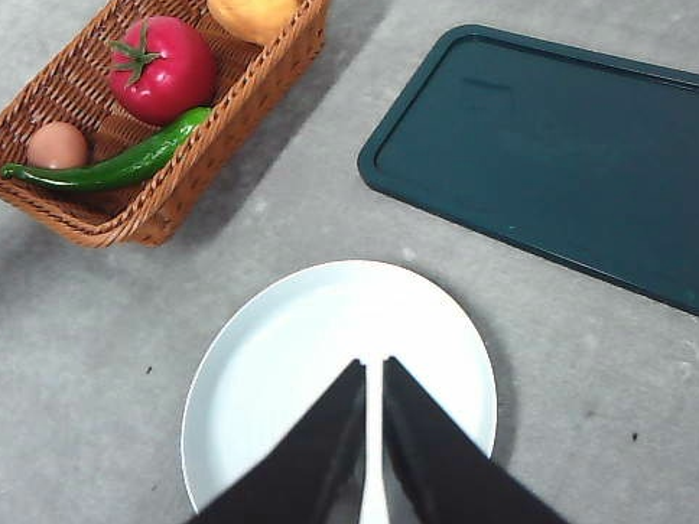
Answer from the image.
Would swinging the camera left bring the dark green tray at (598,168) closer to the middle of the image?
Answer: no
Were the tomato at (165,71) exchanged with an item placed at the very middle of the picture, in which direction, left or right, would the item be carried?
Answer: left
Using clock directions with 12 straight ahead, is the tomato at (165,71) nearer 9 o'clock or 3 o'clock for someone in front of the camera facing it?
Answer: 3 o'clock
